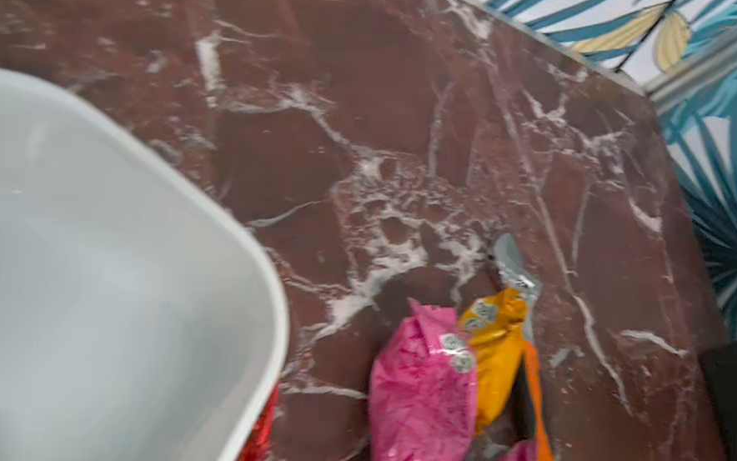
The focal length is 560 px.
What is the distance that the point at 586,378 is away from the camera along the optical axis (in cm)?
46.4

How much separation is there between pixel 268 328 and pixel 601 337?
0.36 meters

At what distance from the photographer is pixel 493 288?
0.44 metres

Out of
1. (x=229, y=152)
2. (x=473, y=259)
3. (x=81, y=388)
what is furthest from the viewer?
(x=473, y=259)

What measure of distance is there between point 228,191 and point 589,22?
21.21 inches

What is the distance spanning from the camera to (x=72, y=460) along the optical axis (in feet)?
0.82

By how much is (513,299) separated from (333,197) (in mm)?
135

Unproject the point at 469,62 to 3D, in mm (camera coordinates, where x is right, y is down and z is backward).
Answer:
(100, -150, -530)

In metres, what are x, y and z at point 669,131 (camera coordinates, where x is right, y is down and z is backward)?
(0.467, -0.144, -0.809)

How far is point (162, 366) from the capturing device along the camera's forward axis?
281mm

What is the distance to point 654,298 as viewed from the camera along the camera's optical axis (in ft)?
1.89

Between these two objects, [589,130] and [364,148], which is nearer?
[364,148]

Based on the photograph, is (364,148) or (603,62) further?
(603,62)

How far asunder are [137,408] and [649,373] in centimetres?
46.0

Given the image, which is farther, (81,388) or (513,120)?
(513,120)

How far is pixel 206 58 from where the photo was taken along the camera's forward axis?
1.191 ft

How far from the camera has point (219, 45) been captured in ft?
1.23

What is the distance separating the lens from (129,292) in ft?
0.94

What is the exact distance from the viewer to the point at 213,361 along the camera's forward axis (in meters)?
0.28

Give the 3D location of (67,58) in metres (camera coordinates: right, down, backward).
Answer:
(-0.151, -0.082, -0.316)

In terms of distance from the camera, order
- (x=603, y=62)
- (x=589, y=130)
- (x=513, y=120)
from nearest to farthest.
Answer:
1. (x=513, y=120)
2. (x=589, y=130)
3. (x=603, y=62)

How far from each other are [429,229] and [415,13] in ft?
0.66

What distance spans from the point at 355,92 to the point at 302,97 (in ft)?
0.16
